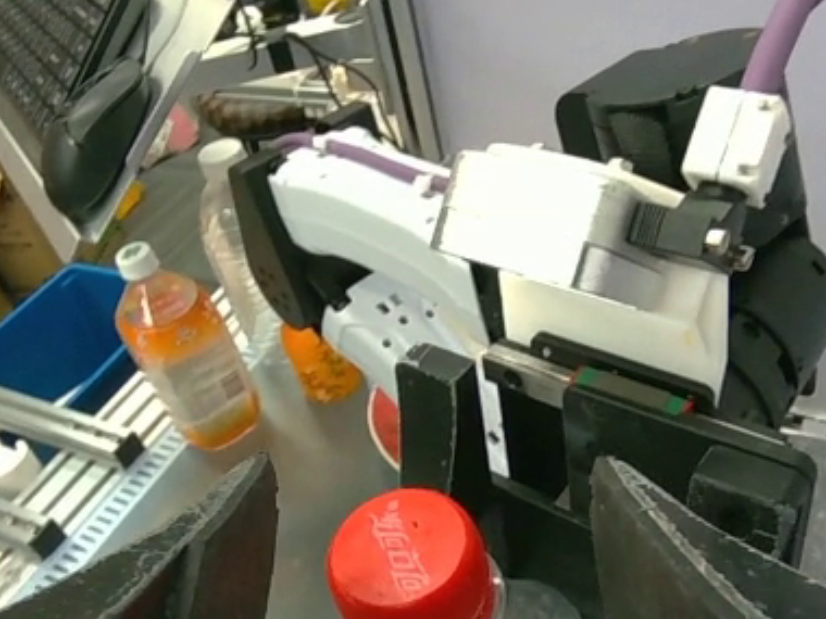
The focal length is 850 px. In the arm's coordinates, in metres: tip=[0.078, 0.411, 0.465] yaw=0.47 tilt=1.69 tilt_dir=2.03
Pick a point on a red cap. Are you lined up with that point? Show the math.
Red cap: pixel (409, 567)
Going straight down, the gripper lands at: (444, 520)
Error right in the image ~ -0.007 m
Error up in the image ~ -0.009 m
Image right, in the arm's axes = (cos(yaw), sin(yaw)) = (cos(0.47), sin(0.47)) = (0.892, 0.453)
Image up, in the arm's axes = (-sin(yaw), cos(yaw)) = (-0.453, 0.892)
Move = error right * image right + error up * image up = -0.007 * (0.892, 0.453) + (-0.009) * (-0.453, 0.892) = (-0.002, -0.011) m
Target = tip + move = (0.078, 0.411) + (-0.002, -0.011) = (0.076, 0.400) m
Length of the move = sqrt((-0.002)**2 + (-0.011)**2) = 0.011 m
Lined up (within 0.02 m)? 0.011 < 0.02, so yes
